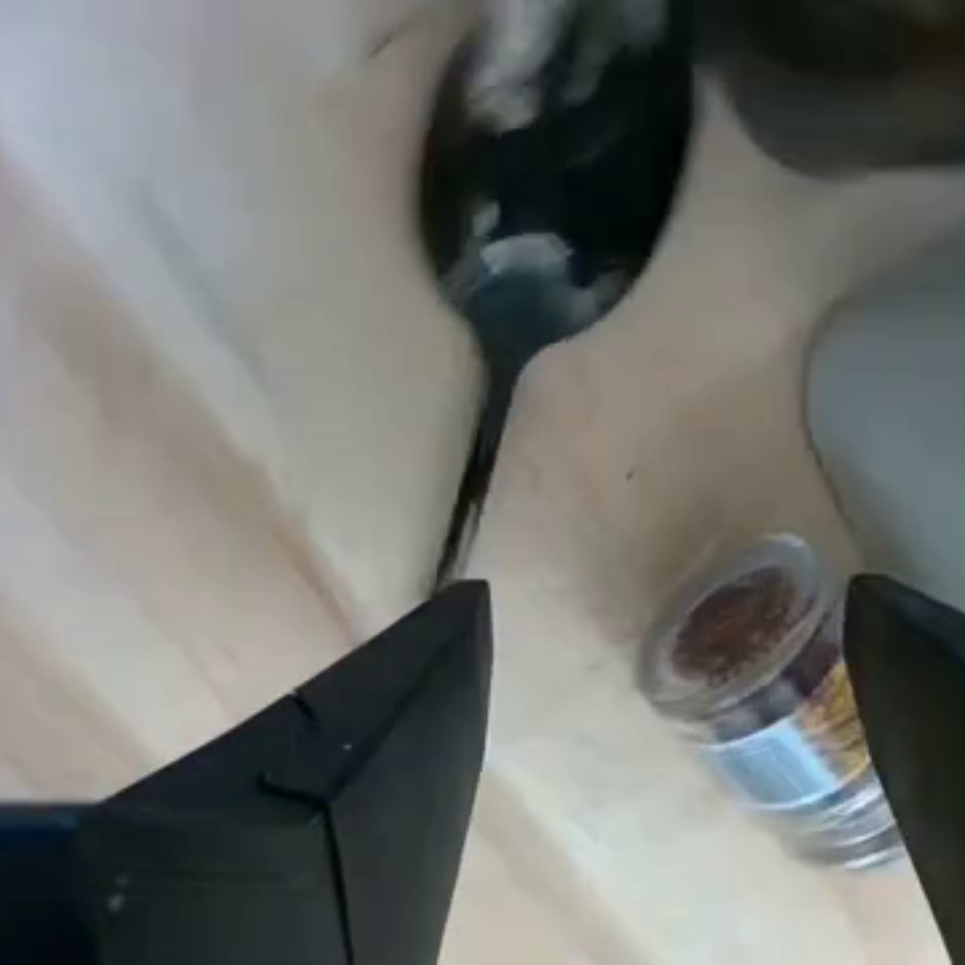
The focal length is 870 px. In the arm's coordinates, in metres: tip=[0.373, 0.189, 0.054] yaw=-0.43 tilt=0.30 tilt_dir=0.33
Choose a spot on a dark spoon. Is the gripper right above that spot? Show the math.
Dark spoon: pixel (545, 197)
Spot straight below the gripper: (588, 525)
Gap right in the image ~ -0.012 m
Gap up in the image ~ 0.057 m
Image right, in the arm's axes = (cos(yaw), sin(yaw)) = (cos(-0.43), sin(-0.43)) = (0.909, -0.417)
Image up, in the arm's axes = (-sin(yaw), cos(yaw)) = (0.417, 0.909)
Move = gap right * image right + gap up * image up = -0.012 * (0.909, -0.417) + 0.057 * (0.417, 0.909) = (0.013, 0.057) m
Goal = tip + move = (0.373, 0.189) + (0.013, 0.057) = (0.386, 0.246) m
Length of the move = sqrt(0.013**2 + 0.057**2) = 0.058 m
Lined up (within 0.02 m)? 0.058 >= 0.02, so no
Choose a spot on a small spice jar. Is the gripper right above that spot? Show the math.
Small spice jar: pixel (743, 671)
Spot straight below the gripper: (588, 525)
Gap right in the image ~ 0.020 m
Gap up in the image ~ -0.019 m
Image right, in the arm's axes = (cos(yaw), sin(yaw)) = (cos(-0.43), sin(-0.43)) = (0.909, -0.417)
Image up, in the arm's axes = (-sin(yaw), cos(yaw)) = (0.417, 0.909)
Move = gap right * image right + gap up * image up = 0.020 * (0.909, -0.417) + (-0.019) * (0.417, 0.909) = (0.010, -0.026) m
Goal = tip + move = (0.373, 0.189) + (0.010, -0.026) = (0.383, 0.163) m
Length of the move = sqrt(0.010**2 + (-0.026)**2) = 0.028 m
Lined up (within 0.02 m)? 0.028 >= 0.02, so no
